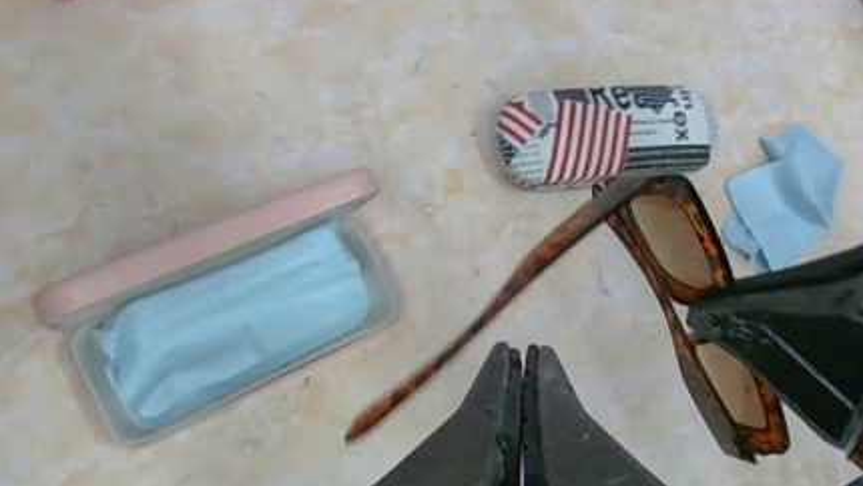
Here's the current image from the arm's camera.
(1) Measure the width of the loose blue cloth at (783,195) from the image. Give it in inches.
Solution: 3.1 inches
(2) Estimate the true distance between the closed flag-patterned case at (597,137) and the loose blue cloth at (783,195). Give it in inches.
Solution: 6.6 inches
